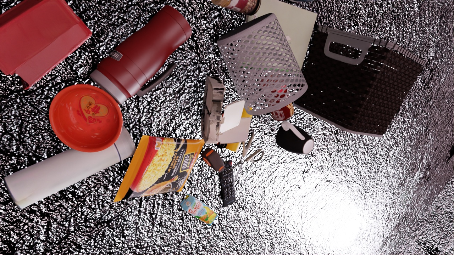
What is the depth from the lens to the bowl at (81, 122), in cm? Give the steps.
Edge pixels: (48, 117), (122, 117)
Physical size across the view: about 13.8 cm
Apparent size = 122 - 48 = 74 px
Focal length: about 330 px
Depth = focal length * physical size / apparent size = 330 * 13.8 / 74 = 61.5 cm
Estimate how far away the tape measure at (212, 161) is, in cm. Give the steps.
Edge pixels: (204, 150), (223, 169)
Physical size across the view: about 7.0 cm
Apparent size = sqrt((223 - 204)^2 + (169 - 150)^2) = 27 px
Depth = focal length * physical size / apparent size = 330 * 7.0 / 27 = 85.6 cm
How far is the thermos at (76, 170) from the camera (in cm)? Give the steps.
Edge pixels: (9, 195), (130, 137)
Physical size across the view: about 26.0 cm
Apparent size = sqrt((130 - 9)^2 + (195 - 137)^2) = 134 px
Depth = focal length * physical size / apparent size = 330 * 26.0 / 134 = 64.0 cm
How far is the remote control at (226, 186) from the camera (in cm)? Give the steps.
Edge pixels: (225, 162), (229, 204)
Physical size across the view: about 12.5 cm
Apparent size = sqrt((229 - 225)^2 + (204 - 162)^2) = 42 px
Depth = focal length * physical size / apparent size = 330 * 12.5 / 42 = 98.2 cm
